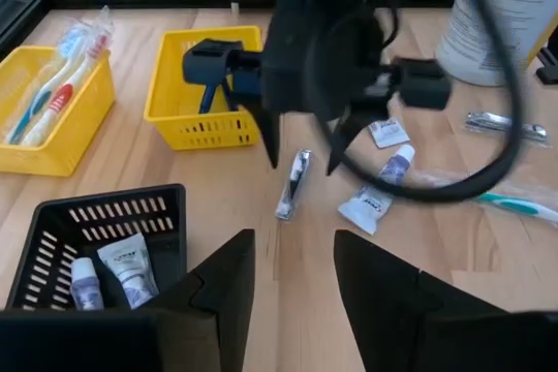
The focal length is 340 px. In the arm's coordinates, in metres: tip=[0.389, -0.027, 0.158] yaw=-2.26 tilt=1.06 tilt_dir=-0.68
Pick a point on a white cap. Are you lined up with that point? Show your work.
White cap: at (83, 270)
Spot straight below the gripper: (286, 367)
Error right in the picture: about -0.151 m
Error up in the picture: about 0.059 m
Picture right, in the arm's axes = (cos(yaw), sin(yaw)) = (cos(-2.26), sin(-2.26)) = (-0.636, -0.772)
Picture up, in the arm's axes = (-sin(yaw), cos(yaw)) = (0.772, -0.636)
Move = error right * picture right + error up * picture up = -0.151 * (-0.636, -0.772) + 0.059 * (0.772, -0.636) = (0.142, 0.079) m
Goal = tip + move = (0.389, -0.027) + (0.142, 0.079) = (0.531, 0.052) m
Length of the move = sqrt(0.142^2 + 0.079^2) = 0.162 m
Lined up (within 0.02 m)? 0.162 >= 0.02, so no
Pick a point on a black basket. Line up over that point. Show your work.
Black basket: at (79, 223)
Spot straight below the gripper: (286, 367)
Error right in the picture: about -0.163 m
Error up in the picture: about 0.095 m
Picture right, in the arm's axes = (cos(yaw), sin(yaw)) = (cos(-2.26), sin(-2.26)) = (-0.636, -0.772)
Picture up, in the arm's axes = (-sin(yaw), cos(yaw)) = (0.772, -0.636)
Move = error right * picture right + error up * picture up = -0.163 * (-0.636, -0.772) + 0.095 * (0.772, -0.636) = (0.177, 0.065) m
Goal = tip + move = (0.389, -0.027) + (0.177, 0.065) = (0.566, 0.038) m
Length of the move = sqrt(0.177^2 + 0.065^2) = 0.189 m
Lined up to begin with (within 0.02 m)? 0.189 >= 0.02, so no
